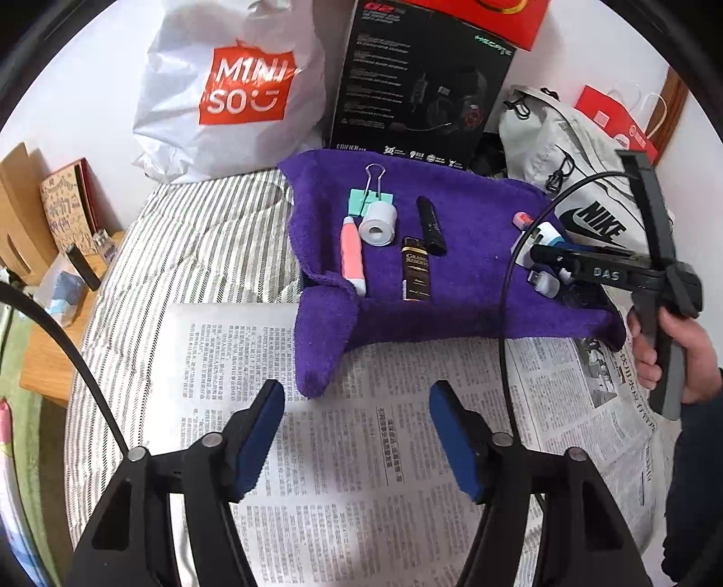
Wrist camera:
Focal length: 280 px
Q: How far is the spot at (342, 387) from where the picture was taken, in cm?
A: 17.1 cm
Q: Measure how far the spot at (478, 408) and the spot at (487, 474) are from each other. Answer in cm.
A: 12.9 cm
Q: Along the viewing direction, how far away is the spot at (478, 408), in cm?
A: 17.6 cm
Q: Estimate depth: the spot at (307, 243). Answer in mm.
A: 183 mm
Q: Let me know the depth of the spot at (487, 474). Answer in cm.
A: 6.0 cm
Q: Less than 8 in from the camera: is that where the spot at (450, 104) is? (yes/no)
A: no
